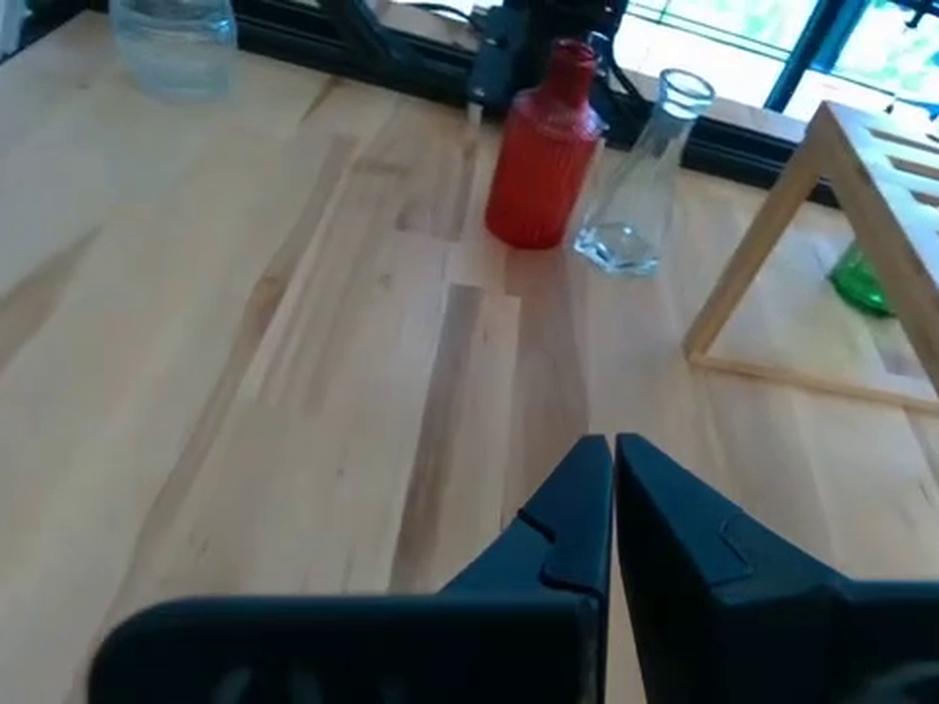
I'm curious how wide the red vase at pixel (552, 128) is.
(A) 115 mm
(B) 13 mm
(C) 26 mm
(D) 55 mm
(D)
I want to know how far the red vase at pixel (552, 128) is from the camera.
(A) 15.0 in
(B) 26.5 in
(A)
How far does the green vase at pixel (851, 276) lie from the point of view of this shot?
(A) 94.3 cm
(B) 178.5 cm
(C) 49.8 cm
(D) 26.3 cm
(C)
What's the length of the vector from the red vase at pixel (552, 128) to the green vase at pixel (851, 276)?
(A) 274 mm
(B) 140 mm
(A)
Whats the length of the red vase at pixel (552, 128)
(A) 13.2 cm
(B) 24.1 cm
(A)
